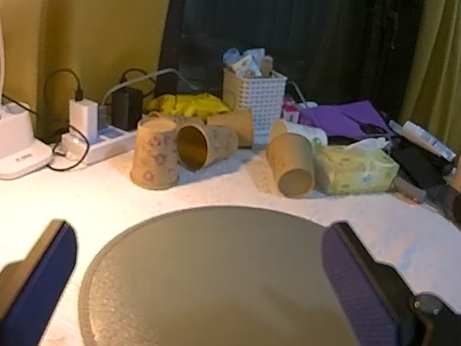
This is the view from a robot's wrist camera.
Suppose a coordinate system puts the tan paper cup near (288, 151) at a lower x than the plain cup near (203, 146). Toward which image side, right or left, does x increase?
left
Would lifting the desk lamp near (13, 151) straight up in the picture leave it on the right side of the image?
no
If this image were projected onto a thin translucent screen, which side of the desk lamp near (13, 151) would the plain cup near (203, 146) seem to be on, right or left, to someone standing beside the projector?
right
